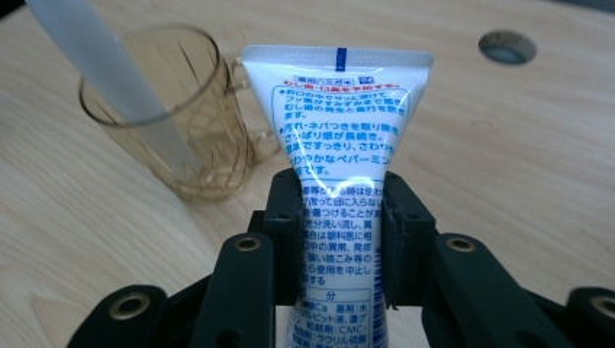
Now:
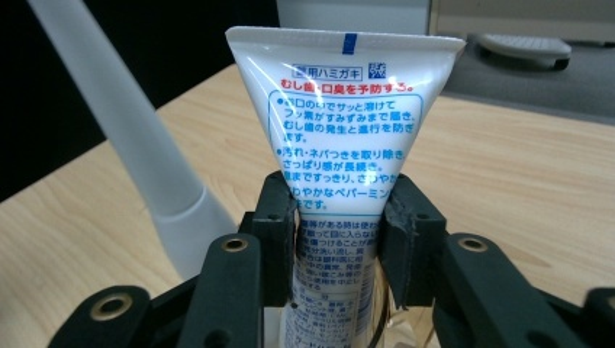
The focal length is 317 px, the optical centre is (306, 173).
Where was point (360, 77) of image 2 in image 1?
moved
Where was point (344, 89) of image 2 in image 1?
moved
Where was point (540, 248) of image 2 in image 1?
hidden
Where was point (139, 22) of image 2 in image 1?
out of view
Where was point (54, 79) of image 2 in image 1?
out of view
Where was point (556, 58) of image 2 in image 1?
out of view
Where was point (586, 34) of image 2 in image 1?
out of view
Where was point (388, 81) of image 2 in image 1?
moved
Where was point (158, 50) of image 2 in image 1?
out of view
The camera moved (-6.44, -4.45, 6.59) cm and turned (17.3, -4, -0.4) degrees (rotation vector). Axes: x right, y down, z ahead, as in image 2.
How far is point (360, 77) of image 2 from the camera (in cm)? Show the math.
Match in image 1: it moved, so can't triangulate
Depth by eye ≈ 8.3 cm
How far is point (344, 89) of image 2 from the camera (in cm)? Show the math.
Match in image 1: it moved, so can't triangulate
Depth by eye ≈ 8.3 cm
